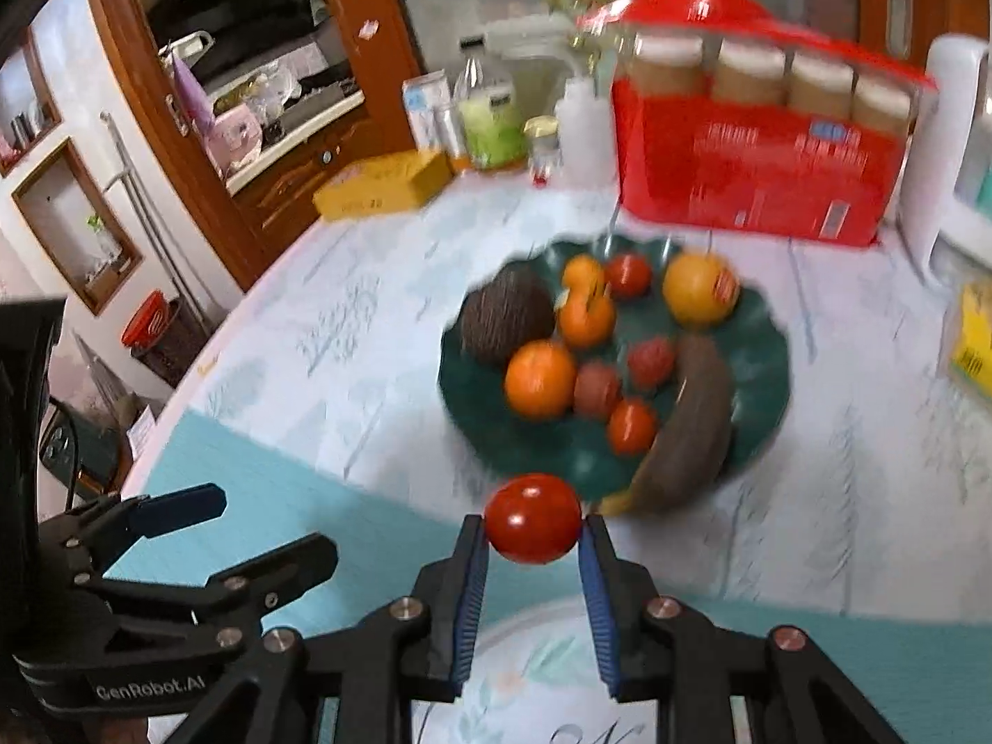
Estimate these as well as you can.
the red tomato @ column 532, row 520 how wide
A. 1.6 cm
B. 2.8 cm
C. 0.9 cm
Answer:
B. 2.8 cm
How much is the distance from the red tomato @ column 532, row 520 to the yellow tissue box @ column 389, row 184?
A. 236.8 cm
B. 108.6 cm
C. 516.2 cm
D. 49.8 cm
Answer:
D. 49.8 cm
